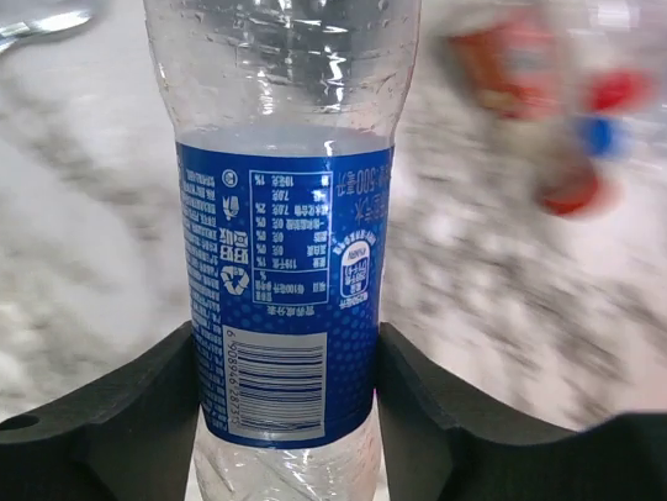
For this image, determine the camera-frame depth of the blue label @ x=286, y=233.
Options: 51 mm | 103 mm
103 mm
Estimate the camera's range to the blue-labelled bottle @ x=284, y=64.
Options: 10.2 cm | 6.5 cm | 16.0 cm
10.2 cm
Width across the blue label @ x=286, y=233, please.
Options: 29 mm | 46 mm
46 mm
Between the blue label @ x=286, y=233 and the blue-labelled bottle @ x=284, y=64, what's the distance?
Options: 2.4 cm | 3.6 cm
3.6 cm
